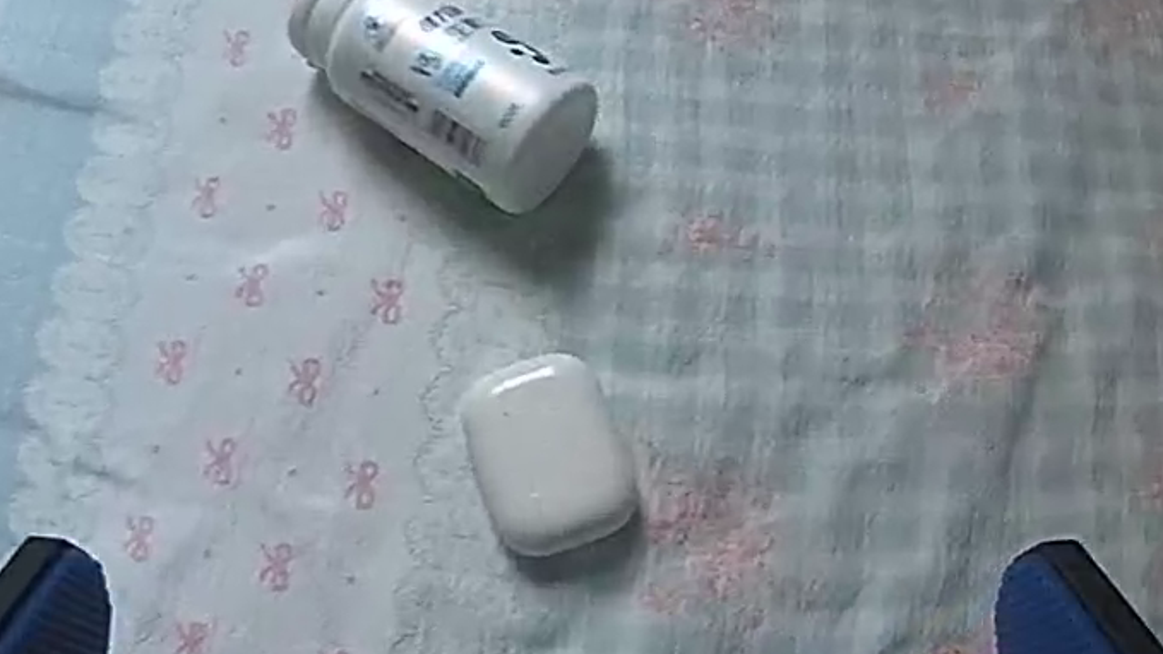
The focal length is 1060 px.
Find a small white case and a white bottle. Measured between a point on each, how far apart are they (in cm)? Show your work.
Small white case: at (559, 483), depth ≈ 29.8 cm
White bottle: at (473, 96), depth ≈ 31.7 cm
Offset across the image ≈ 11.7 cm
Depth offset = 31.7 - 29.8 = 1.9 cm
Straight-line distance = √(offset across the image² + depth offset²) = √(11.7² + 1.9²) = 11.9 cm
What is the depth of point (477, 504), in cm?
31.3
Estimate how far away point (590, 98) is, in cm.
32.9
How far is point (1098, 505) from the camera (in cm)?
29.6
